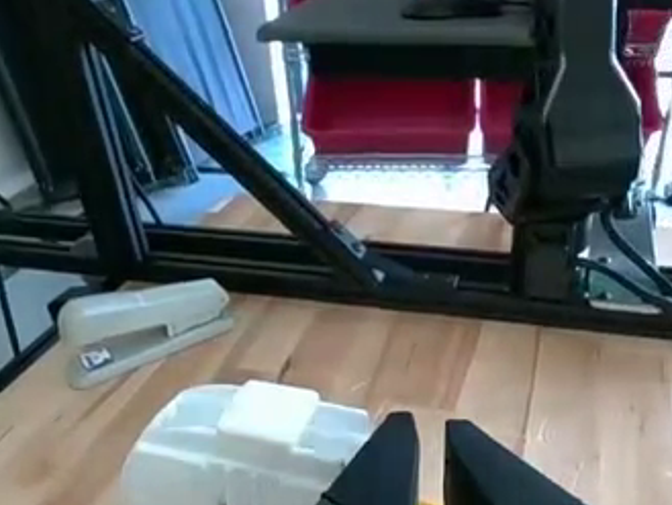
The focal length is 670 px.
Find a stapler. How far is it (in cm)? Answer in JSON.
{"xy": [123, 328], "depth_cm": 46.7}
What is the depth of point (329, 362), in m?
0.467
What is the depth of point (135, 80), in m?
0.466
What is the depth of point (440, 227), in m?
0.611
